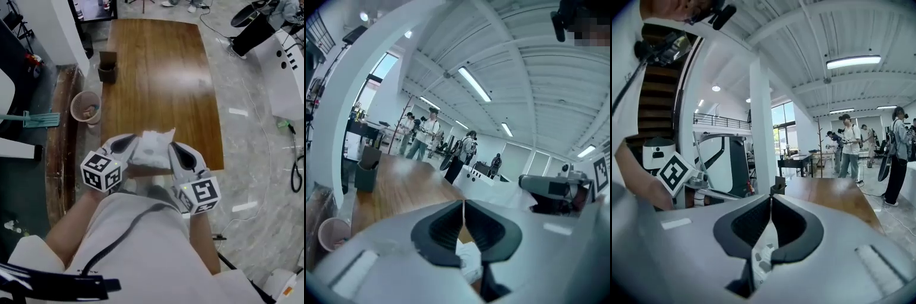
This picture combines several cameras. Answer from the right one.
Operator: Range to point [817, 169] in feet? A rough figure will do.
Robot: ~11 ft
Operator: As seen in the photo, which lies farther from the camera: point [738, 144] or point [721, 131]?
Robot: point [721, 131]
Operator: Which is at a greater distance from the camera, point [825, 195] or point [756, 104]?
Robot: point [756, 104]
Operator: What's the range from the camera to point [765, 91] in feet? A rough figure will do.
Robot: ~4 ft
